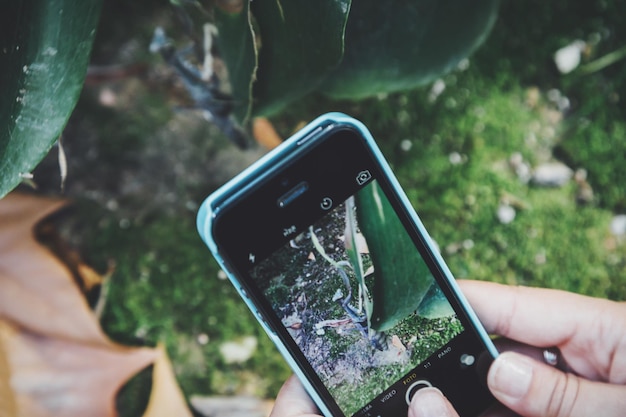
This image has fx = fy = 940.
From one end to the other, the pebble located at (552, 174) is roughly 1 inch.
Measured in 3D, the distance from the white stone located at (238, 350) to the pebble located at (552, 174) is 9 inches.
